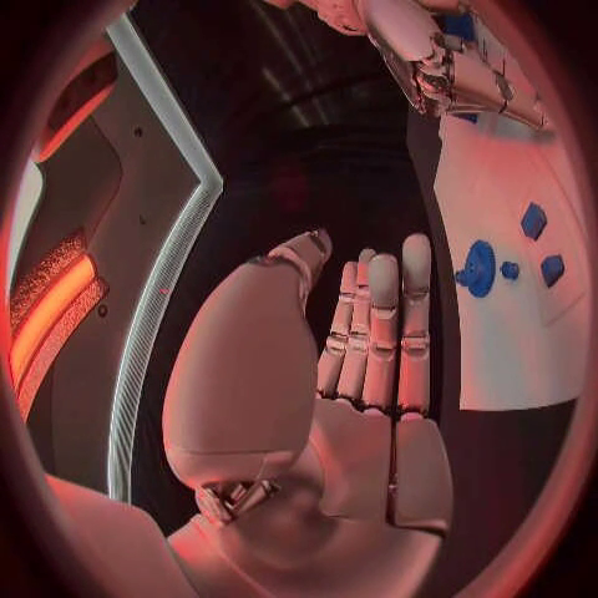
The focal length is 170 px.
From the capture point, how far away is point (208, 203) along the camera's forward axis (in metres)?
1.30

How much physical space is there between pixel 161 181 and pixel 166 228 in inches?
13.42

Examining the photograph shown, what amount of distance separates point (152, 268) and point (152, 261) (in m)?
0.05

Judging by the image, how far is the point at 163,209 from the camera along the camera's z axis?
1036mm

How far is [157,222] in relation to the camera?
3.312 ft

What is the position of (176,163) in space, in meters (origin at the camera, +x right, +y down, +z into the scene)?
(-1.094, -0.936, 1.047)

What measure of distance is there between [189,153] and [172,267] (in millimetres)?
830

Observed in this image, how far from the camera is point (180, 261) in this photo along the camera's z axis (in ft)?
3.83

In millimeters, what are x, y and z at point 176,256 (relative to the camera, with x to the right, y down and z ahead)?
(-1030, -276, 1142)

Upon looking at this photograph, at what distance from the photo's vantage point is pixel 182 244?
1.17 metres

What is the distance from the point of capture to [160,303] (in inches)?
41.79

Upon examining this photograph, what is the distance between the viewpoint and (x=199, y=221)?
1.26 meters

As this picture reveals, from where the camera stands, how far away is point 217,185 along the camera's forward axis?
1328 mm

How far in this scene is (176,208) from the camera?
111.3 centimetres

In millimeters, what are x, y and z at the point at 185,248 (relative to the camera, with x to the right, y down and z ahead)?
(-979, -332, 1192)
